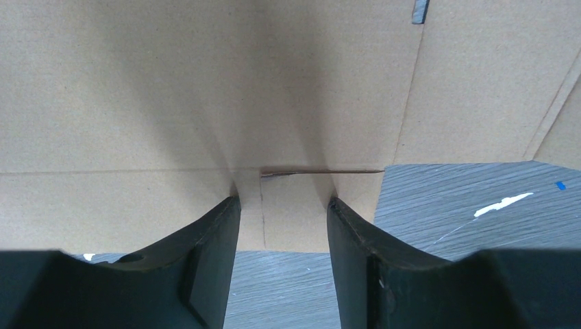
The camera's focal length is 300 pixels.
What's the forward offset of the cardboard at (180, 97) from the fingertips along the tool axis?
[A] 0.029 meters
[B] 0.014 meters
[B] 0.014 meters
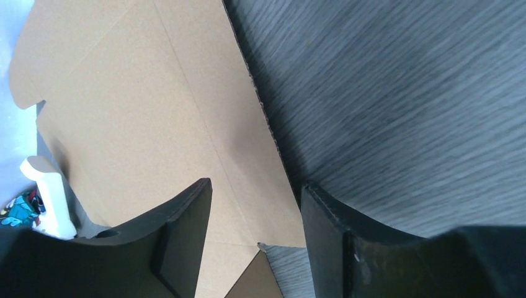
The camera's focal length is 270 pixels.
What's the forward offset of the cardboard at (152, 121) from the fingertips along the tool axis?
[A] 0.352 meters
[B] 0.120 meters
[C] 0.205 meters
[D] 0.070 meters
[D] 0.070 meters
